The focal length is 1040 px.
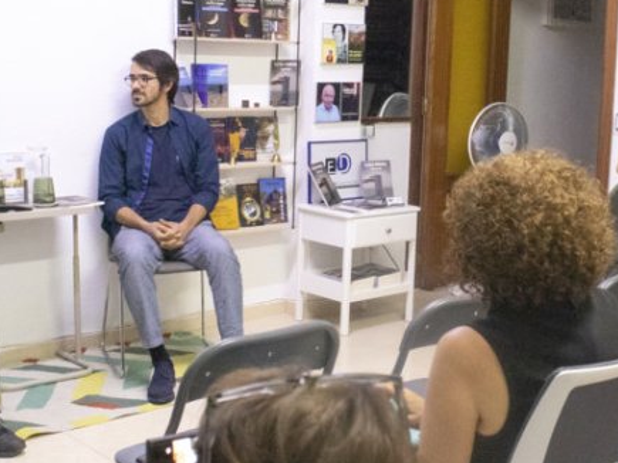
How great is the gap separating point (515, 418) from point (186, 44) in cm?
372

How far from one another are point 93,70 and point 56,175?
1.65 ft

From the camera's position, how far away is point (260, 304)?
5.69m

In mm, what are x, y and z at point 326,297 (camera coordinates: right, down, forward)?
(98, 346, 5549)

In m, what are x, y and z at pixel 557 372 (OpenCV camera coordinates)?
(0.41, 0.23, 1.68)

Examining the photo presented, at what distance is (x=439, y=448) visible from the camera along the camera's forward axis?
1780 millimetres

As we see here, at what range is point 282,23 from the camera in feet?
17.7

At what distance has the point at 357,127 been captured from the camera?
5826mm

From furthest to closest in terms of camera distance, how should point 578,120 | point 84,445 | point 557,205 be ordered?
point 578,120
point 84,445
point 557,205

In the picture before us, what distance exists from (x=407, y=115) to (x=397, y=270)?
1135 mm

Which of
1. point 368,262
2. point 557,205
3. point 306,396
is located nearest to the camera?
point 306,396

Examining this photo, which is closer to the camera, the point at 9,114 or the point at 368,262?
the point at 9,114

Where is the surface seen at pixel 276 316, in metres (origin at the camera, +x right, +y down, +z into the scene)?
(-0.16, 0.45, 5.69)

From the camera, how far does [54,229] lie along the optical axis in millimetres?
4909

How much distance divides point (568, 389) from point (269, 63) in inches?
158

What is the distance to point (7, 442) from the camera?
3856mm

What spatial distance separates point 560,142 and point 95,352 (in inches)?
153

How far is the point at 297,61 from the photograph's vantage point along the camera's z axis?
5.53m

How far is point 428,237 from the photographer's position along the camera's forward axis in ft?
20.8

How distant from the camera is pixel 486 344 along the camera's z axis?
1.78 metres

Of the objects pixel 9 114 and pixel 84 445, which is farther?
pixel 9 114

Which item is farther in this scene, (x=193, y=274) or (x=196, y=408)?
(x=193, y=274)

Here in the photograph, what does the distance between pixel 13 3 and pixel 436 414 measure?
3.44 metres
